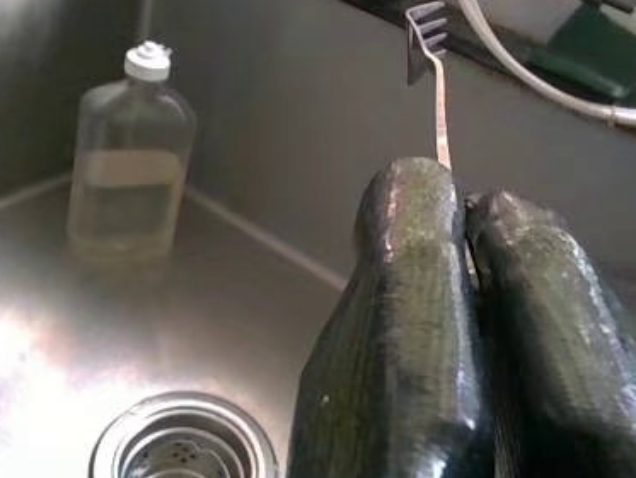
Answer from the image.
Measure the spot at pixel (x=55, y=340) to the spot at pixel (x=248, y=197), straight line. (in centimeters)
19.7 centimeters.
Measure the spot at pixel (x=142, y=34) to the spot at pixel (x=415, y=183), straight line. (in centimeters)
53.3 centimeters.
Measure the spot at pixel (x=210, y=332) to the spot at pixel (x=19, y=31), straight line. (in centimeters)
25.1 centimeters.
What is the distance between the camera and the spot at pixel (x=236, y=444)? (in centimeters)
44.5 centimeters.
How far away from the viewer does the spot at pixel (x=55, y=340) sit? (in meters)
0.473 meters.
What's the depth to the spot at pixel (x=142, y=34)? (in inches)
22.3 inches.
